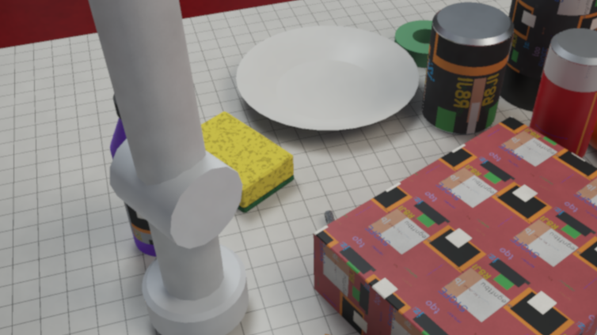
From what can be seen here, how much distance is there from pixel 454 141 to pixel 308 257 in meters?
0.21

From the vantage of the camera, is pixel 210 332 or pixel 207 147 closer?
pixel 210 332

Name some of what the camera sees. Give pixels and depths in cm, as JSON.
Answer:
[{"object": "sponge", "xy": [249, 158], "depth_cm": 62.6}, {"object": "plate", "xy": [327, 77], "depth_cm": 76.3}, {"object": "can", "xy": [465, 67], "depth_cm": 63.5}]

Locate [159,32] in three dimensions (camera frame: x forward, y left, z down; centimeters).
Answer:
(35.9, 7.1, -6.9)

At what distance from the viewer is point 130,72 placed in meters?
0.37

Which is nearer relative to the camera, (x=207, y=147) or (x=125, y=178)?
(x=125, y=178)

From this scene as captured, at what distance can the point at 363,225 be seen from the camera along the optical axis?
514mm

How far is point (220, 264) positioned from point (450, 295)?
0.16 metres

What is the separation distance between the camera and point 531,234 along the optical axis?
1.653ft

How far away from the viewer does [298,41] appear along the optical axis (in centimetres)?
79.5

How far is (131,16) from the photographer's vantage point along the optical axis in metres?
0.35

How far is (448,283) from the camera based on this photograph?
0.47m

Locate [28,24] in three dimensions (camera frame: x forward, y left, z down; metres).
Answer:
(2.547, 0.976, -0.517)

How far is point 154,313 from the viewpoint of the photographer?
50.5cm

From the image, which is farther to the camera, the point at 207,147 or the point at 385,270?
the point at 207,147

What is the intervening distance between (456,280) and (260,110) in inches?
11.53

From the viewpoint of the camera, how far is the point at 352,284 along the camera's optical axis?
0.49m

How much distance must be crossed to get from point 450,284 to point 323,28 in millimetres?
416
